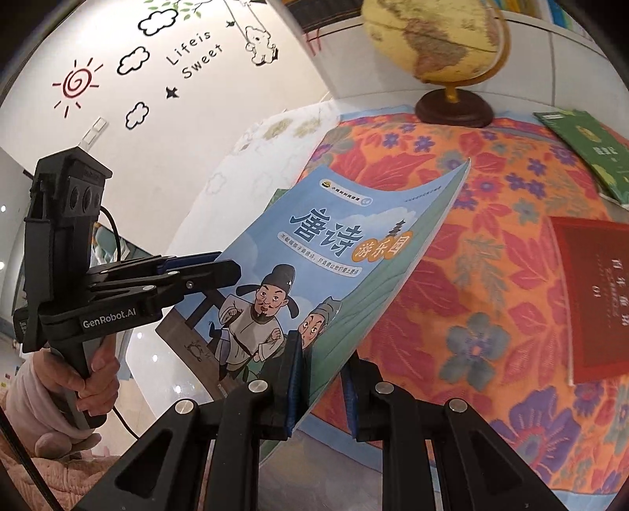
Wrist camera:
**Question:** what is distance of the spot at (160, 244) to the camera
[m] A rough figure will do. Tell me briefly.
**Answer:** The depth at the spot at (160, 244) is 1.14 meters.

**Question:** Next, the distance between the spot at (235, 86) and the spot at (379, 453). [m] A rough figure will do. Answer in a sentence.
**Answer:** As the crow flies, the spot at (235, 86) to the spot at (379, 453) is 1.86 meters.

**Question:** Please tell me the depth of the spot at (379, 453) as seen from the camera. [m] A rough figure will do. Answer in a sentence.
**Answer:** The z-distance from the camera to the spot at (379, 453) is 0.16 meters.

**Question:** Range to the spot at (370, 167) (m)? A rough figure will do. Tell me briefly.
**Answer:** The depth at the spot at (370, 167) is 0.29 meters.

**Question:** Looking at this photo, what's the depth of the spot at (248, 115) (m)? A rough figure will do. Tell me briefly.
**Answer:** The spot at (248, 115) sits 1.32 meters from the camera.

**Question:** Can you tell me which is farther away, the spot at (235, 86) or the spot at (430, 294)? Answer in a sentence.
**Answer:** Depth comparison of the spot at (235, 86) and the spot at (430, 294): the farther is the spot at (235, 86).

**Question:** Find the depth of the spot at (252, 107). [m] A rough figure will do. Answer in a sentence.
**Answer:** The camera sees the spot at (252, 107) at a depth of 1.32 meters.

